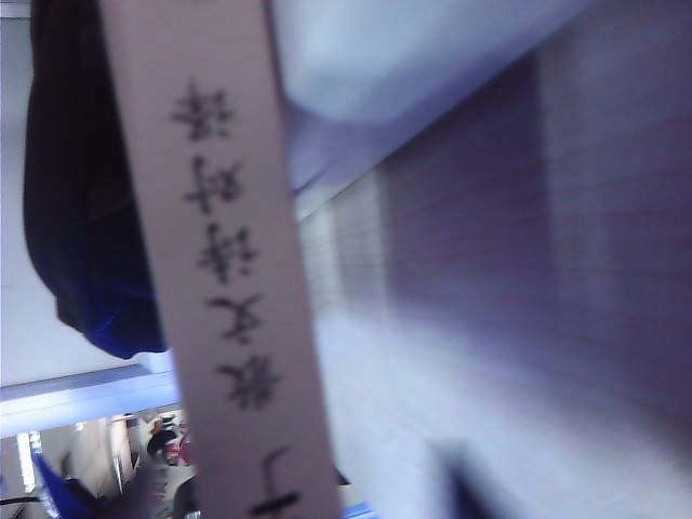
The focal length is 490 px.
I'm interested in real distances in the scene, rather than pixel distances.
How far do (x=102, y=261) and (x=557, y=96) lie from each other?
0.941ft

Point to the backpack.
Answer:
(76,216)

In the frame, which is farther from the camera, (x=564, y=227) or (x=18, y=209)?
(x=18, y=209)

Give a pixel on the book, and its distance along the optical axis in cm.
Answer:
(217, 216), 5.3 cm

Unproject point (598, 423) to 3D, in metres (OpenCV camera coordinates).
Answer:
(0.049, 0.033, 0.098)

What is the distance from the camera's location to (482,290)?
130mm

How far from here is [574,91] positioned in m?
0.091

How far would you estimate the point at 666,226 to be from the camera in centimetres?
7.7

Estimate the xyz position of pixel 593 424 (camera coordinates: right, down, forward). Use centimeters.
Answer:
(4.8, 3.3, 9.9)

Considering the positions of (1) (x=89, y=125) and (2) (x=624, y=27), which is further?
(1) (x=89, y=125)

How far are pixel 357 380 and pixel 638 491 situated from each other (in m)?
0.177

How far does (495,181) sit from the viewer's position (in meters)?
0.118

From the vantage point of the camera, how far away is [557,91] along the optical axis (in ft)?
0.311

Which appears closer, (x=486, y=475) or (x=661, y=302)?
(x=661, y=302)

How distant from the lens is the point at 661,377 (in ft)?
0.269

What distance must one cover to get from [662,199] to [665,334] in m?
0.022

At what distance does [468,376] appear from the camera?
145mm

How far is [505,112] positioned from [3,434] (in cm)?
79.8

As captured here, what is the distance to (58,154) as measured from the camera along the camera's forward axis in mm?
301
